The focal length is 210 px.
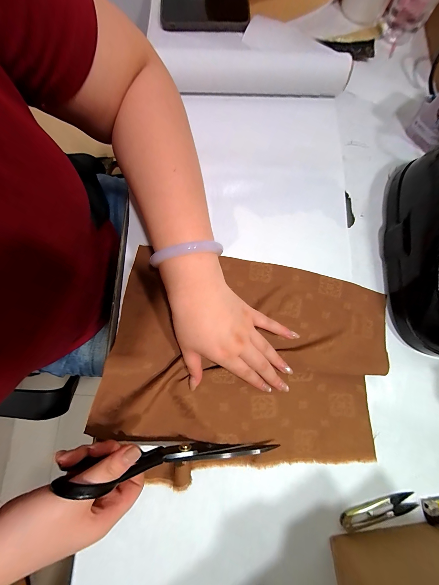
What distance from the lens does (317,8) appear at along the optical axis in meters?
0.449

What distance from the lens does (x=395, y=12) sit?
367 mm

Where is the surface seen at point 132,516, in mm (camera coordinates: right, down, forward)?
(-106, 275, 261)

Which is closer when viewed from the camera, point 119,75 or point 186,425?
point 119,75

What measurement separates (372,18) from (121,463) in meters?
0.896

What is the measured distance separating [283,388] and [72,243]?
11.89 inches

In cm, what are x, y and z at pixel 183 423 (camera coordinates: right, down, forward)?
(-4.8, 17.3, 28.1)

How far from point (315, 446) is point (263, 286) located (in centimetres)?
22.3

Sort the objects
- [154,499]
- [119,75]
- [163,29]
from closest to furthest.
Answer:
1. [119,75]
2. [154,499]
3. [163,29]

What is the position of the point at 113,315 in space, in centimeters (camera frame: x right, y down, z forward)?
(-15.6, 3.4, 31.3)

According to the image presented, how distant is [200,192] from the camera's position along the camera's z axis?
0.820ft

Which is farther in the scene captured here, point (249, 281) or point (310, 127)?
point (310, 127)

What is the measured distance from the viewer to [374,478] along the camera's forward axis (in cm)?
27.5

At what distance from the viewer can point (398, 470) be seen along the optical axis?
278 mm

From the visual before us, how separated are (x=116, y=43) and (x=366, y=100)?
0.427m

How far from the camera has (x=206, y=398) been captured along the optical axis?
0.941 feet

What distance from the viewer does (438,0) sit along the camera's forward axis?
356 millimetres

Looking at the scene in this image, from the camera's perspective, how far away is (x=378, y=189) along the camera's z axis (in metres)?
0.359

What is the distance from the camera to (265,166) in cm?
35.9

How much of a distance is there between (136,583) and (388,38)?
0.946m

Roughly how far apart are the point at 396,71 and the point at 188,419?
27.63 inches

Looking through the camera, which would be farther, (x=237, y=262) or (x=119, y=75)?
(x=237, y=262)

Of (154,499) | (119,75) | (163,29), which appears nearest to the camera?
(119,75)
